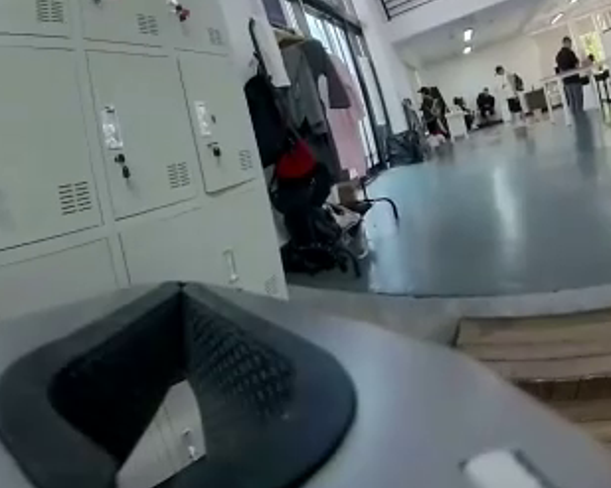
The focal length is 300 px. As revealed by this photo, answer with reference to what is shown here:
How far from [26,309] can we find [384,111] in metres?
5.96

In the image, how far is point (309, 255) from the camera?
183.6 cm

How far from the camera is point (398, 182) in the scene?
12.265ft

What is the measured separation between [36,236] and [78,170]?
16.0cm

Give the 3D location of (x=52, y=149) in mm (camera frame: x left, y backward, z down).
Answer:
(481, -417, -156)

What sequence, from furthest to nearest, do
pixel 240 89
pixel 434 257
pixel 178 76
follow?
pixel 434 257
pixel 240 89
pixel 178 76

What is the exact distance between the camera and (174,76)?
66.8cm

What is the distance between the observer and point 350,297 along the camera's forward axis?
5.190 ft

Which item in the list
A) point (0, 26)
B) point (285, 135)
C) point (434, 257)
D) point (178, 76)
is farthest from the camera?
point (434, 257)

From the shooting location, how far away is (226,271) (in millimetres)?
883

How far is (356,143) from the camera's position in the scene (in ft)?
7.10

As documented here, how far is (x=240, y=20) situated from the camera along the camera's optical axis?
1.55 m

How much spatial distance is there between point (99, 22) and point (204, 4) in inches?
17.69

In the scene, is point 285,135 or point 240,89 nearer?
point 240,89

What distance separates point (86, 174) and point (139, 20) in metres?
0.46

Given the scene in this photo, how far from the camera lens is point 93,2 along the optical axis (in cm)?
42.3

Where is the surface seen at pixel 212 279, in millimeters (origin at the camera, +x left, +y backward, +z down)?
(248, -834, 107)

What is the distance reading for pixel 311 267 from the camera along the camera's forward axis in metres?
1.85

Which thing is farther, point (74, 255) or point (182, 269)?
point (182, 269)

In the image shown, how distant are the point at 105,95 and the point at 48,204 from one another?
11.27 inches

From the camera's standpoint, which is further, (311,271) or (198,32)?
(311,271)

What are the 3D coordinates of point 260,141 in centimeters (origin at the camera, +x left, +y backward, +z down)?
(20.6, -142.4, -49.9)

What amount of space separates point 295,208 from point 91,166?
1.18 m
